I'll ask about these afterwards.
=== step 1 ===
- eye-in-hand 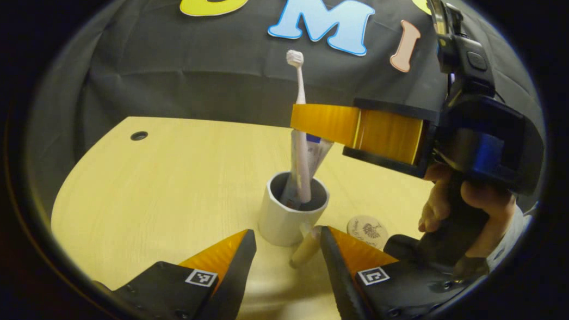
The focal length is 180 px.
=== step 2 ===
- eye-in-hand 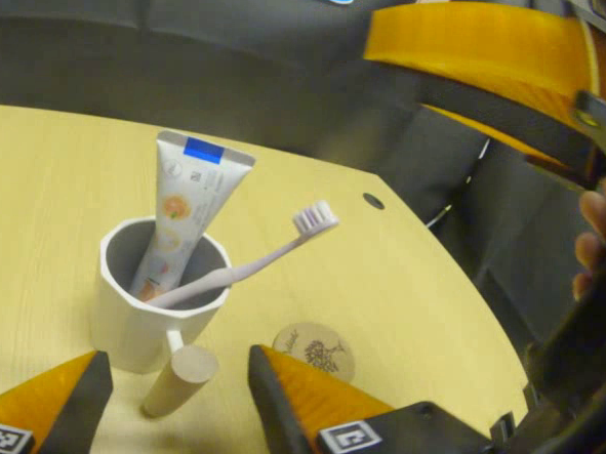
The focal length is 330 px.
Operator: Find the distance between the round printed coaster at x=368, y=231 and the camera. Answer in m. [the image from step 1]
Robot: 0.292 m
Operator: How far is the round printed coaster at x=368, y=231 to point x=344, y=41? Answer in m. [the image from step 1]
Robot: 0.675 m
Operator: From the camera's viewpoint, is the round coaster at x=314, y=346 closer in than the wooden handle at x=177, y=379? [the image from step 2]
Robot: no
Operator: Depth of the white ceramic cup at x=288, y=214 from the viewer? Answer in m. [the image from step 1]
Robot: 0.191 m
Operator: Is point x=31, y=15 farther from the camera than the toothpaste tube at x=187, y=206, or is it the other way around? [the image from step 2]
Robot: point x=31, y=15
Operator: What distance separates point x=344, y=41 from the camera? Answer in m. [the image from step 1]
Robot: 0.467 m
